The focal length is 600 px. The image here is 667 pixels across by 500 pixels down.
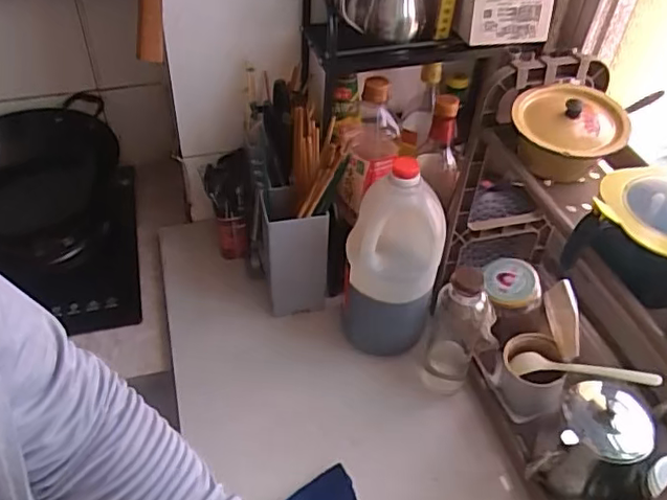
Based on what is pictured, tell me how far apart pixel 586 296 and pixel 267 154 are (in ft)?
1.564

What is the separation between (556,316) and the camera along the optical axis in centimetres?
77.6

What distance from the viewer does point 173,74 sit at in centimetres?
84.4

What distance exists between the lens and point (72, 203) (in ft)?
3.259

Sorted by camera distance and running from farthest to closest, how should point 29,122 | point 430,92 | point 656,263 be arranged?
point 29,122, point 430,92, point 656,263

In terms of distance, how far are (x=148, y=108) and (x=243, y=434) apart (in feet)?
2.083

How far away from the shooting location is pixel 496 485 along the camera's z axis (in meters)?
0.723

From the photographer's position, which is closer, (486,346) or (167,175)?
(486,346)

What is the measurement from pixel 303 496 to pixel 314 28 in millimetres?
591

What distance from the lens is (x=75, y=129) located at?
103.6 centimetres

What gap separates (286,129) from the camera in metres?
0.771

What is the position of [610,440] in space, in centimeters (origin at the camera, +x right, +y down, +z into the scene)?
(28.6, 19.8, 64.2)

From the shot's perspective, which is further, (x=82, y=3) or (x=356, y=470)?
(x=82, y=3)

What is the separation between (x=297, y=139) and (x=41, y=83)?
54.2 centimetres

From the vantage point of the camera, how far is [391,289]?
0.743 meters

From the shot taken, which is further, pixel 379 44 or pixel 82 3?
pixel 82 3

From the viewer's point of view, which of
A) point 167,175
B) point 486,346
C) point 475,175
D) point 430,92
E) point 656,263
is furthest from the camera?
point 167,175

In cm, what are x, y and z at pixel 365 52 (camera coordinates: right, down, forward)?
(4.0, -24.6, 75.3)

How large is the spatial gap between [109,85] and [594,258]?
2.854 feet

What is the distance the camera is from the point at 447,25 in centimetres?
78.5

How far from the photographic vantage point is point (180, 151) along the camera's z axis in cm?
93.9

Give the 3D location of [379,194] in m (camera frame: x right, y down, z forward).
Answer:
(0.053, -0.066, 0.709)

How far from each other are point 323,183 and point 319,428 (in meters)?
0.324
